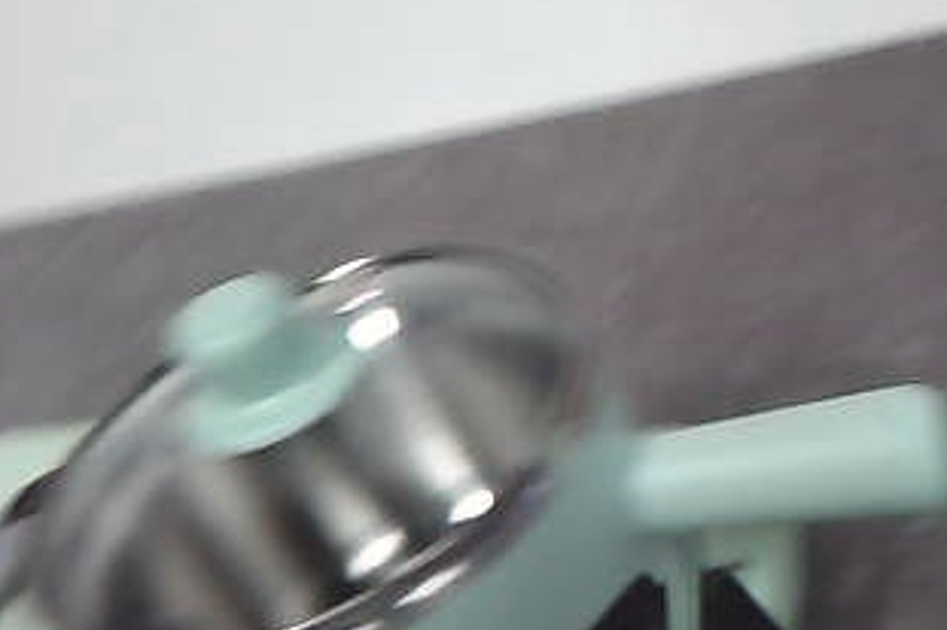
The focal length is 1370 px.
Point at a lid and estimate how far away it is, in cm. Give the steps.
Pixel: (342, 445)
Edges: (54, 626), (556, 292)
Span in the image = sqrt((556 - 54)^2 + (626 - 292)^2) = 603 px
True span: about 14.9 cm
Distance = focal length * true span / span in the image = 1370 * 14.9 / 603 = 33.9 cm
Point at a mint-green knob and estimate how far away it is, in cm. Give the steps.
Pixel: (269, 369)
Edges: (214, 287), (294, 431)
Span in the image = sqrt((294 - 214)^2 + (431 - 287)^2) = 165 px
True span: about 4.3 cm
Distance = focal length * true span / span in the image = 1370 * 4.3 / 165 = 35.7 cm
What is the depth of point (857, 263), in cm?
60.4
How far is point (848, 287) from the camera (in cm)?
59.2
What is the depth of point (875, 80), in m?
0.74
